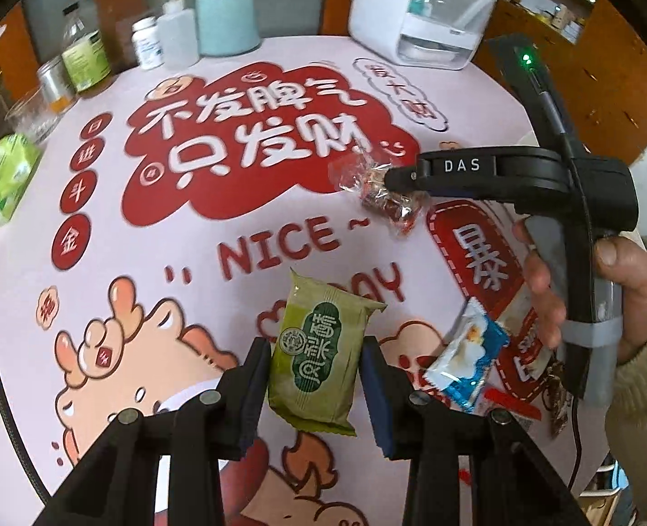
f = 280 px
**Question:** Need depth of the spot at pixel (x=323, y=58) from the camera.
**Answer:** 14.9 in

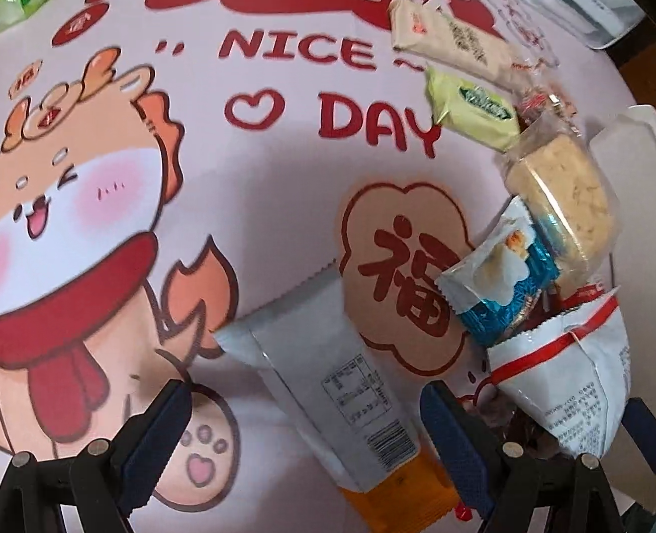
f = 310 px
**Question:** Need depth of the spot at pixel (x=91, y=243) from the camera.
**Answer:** 4.4 in

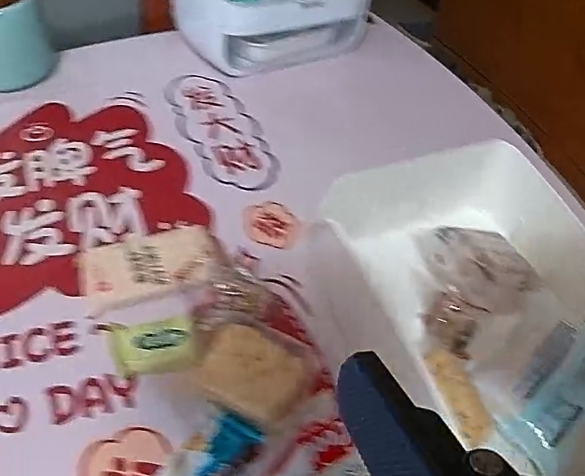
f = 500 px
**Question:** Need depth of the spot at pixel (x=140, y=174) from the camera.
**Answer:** 19.3 in

